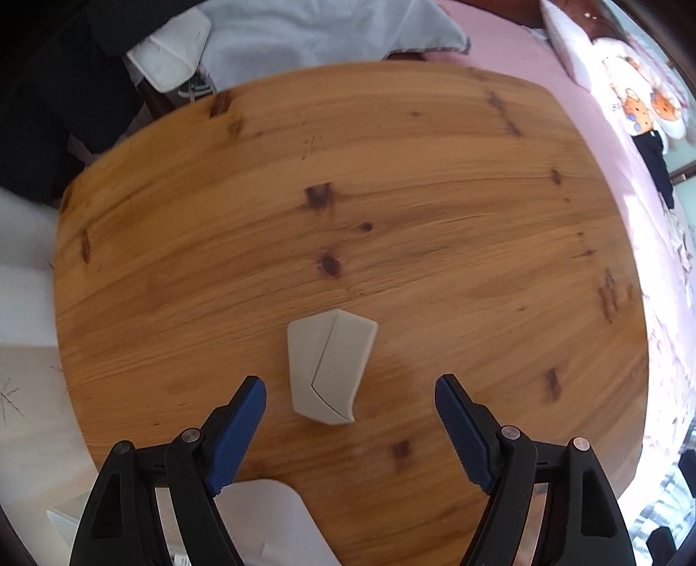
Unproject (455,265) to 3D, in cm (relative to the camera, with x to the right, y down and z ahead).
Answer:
(7.1, -2.0, 16.5)

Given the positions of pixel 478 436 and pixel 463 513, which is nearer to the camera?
pixel 478 436

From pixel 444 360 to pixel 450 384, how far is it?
68mm

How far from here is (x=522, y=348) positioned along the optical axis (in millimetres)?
147

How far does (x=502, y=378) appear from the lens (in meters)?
0.149

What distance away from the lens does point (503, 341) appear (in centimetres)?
15.2

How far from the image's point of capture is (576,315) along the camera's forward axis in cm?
13.8

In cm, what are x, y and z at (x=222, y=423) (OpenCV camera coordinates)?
(-4.1, 4.3, 7.6)

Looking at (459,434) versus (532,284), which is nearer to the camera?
(459,434)

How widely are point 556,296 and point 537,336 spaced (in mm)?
32

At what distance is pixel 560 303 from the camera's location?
0.143 metres

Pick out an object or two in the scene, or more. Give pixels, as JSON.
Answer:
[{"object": "worktop", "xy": [435, 218]}]

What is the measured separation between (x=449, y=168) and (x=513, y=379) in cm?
15.6

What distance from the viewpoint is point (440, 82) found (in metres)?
0.184

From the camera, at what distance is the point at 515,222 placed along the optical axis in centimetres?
15.8

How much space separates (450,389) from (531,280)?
0.373ft

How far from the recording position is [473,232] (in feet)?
0.540
